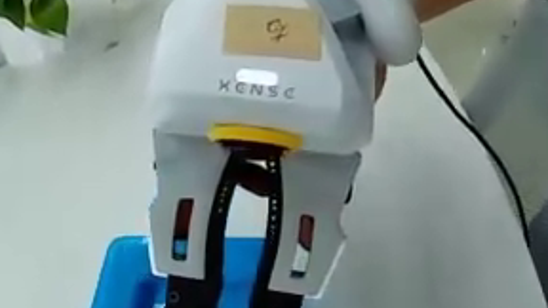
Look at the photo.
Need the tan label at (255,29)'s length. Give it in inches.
1 inch
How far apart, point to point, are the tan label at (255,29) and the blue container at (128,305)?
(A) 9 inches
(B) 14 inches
(A)
